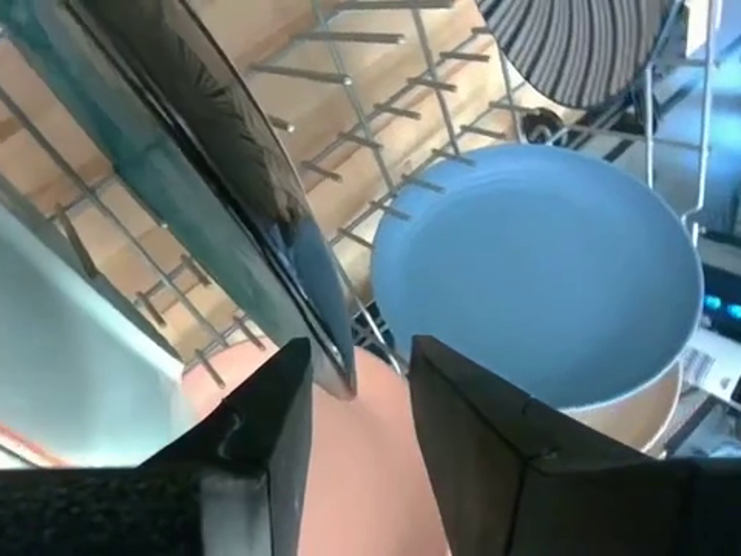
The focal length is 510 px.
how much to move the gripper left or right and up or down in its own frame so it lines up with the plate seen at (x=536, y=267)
12.9 centimeters right, then 5.9 centimeters down
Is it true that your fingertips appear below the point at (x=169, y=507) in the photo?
no
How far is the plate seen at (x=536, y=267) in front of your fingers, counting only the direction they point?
around 22.0 centimeters
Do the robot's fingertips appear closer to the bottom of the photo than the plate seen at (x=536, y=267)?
yes
